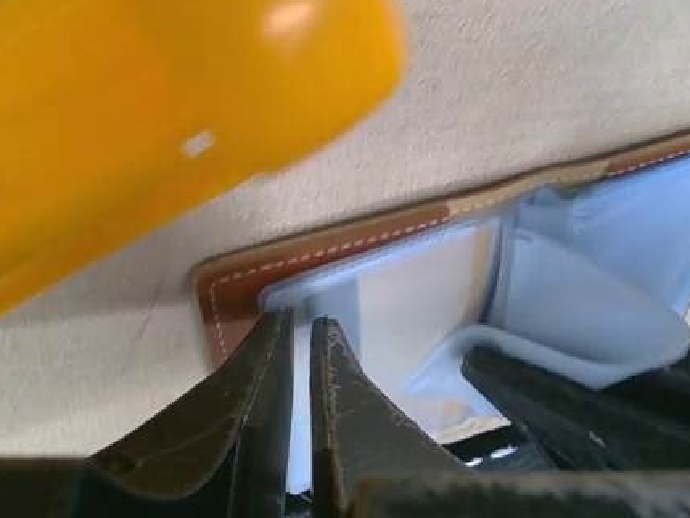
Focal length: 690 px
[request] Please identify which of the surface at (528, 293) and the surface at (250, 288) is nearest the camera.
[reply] surface at (250, 288)
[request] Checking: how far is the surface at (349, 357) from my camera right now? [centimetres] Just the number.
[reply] 11.8
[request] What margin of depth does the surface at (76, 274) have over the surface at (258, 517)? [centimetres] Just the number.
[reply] 4.7
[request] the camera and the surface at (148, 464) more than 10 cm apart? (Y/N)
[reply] N
